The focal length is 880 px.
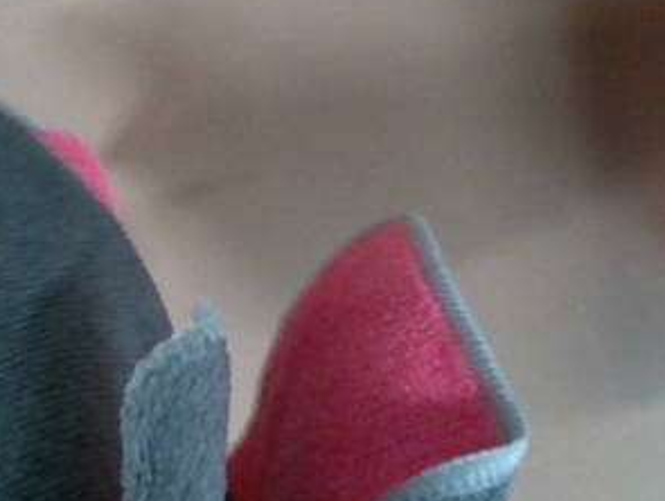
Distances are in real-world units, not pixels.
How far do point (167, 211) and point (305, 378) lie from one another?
0.16 meters

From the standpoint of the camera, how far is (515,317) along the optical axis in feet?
1.31

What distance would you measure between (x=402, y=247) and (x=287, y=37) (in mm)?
133

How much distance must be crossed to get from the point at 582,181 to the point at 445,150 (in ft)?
0.20

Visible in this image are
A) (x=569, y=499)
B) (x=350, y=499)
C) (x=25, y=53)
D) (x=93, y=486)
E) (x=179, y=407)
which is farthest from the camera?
(x=569, y=499)

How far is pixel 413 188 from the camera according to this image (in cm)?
35.6

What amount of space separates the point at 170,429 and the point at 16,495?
0.04m

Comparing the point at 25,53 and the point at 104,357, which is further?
the point at 25,53

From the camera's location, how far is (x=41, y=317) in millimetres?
165

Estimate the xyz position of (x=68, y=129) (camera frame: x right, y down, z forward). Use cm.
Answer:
(-9.9, -4.5, 31.8)

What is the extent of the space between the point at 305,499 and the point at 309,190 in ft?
0.61

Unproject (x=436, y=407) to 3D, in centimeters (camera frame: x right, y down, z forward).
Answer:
(2.1, 3.2, 18.1)

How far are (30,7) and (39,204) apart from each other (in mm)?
142

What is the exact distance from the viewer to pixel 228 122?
0.33 meters

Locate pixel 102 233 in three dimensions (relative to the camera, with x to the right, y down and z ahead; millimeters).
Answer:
(-50, -4, 186)

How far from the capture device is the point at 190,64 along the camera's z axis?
314mm

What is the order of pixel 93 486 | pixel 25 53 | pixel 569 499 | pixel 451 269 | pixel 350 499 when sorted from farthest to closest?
pixel 569 499 > pixel 451 269 > pixel 25 53 > pixel 350 499 > pixel 93 486

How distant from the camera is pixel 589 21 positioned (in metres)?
0.33

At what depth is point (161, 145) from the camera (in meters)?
0.33

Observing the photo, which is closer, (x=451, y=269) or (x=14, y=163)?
(x=14, y=163)

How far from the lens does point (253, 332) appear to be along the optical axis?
380mm

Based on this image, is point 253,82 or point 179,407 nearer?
point 179,407

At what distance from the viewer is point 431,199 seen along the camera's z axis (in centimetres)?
36.0
